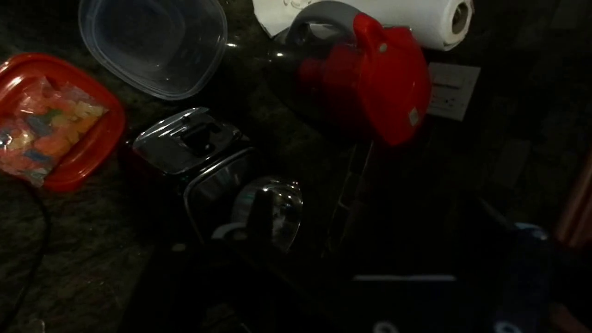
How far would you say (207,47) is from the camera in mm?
543

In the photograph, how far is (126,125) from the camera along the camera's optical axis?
1.792 feet

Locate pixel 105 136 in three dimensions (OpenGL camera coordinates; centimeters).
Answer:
(-28.9, 4.7, -50.9)

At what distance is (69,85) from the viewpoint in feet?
1.521

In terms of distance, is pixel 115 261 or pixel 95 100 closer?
pixel 95 100

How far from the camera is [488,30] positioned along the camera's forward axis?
0.693m

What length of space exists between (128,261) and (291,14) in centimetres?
54.8

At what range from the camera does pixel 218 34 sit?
1.764 ft

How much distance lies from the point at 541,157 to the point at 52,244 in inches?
33.83

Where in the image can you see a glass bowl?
(273, 208)

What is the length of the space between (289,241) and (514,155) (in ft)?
1.563

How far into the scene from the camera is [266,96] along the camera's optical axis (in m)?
0.681

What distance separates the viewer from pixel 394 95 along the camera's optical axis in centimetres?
50.1

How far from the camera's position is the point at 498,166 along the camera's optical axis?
2.205 ft

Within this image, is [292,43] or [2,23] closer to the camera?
[2,23]

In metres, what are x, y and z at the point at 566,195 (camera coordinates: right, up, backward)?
(0.228, -0.024, -0.289)

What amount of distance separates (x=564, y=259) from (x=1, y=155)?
1.853 feet

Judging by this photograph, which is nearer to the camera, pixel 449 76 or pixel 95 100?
pixel 95 100
